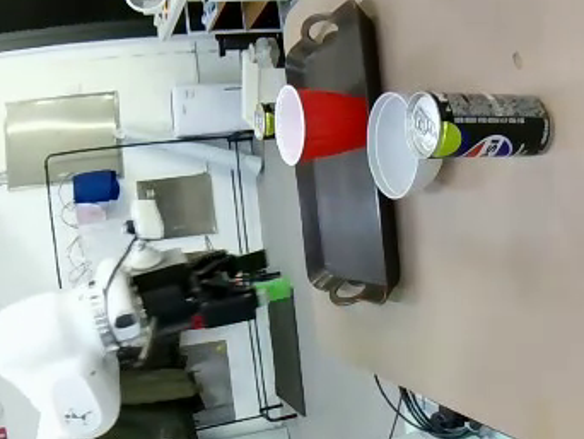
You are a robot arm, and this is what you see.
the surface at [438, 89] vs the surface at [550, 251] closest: surface at [550, 251]
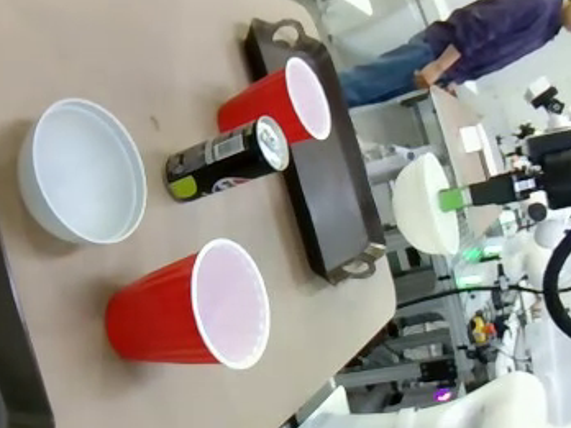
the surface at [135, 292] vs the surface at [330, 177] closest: surface at [135, 292]
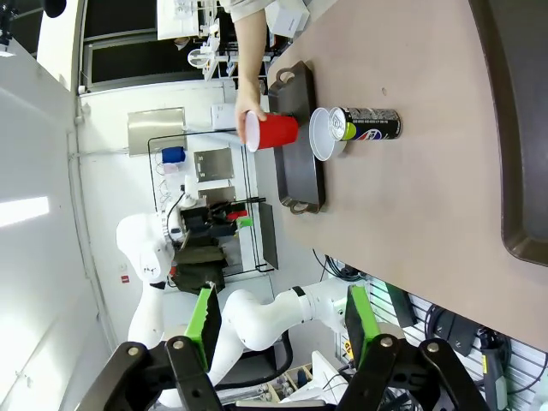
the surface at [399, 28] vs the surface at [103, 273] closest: surface at [399, 28]
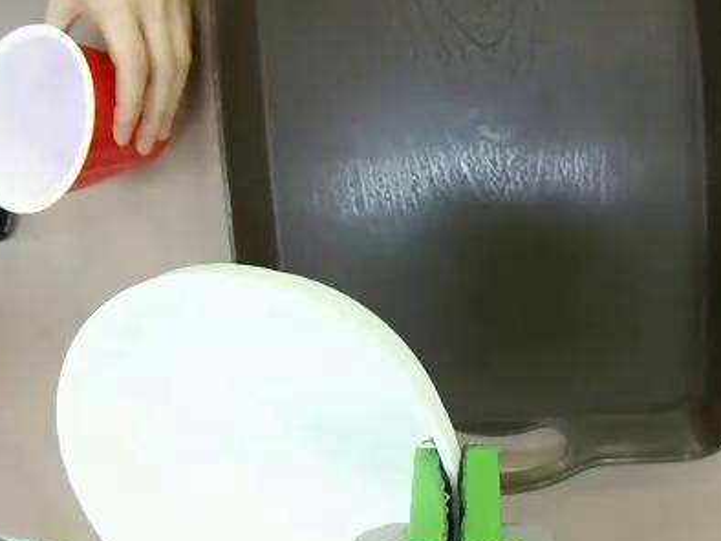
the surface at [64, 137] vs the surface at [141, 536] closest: surface at [141, 536]
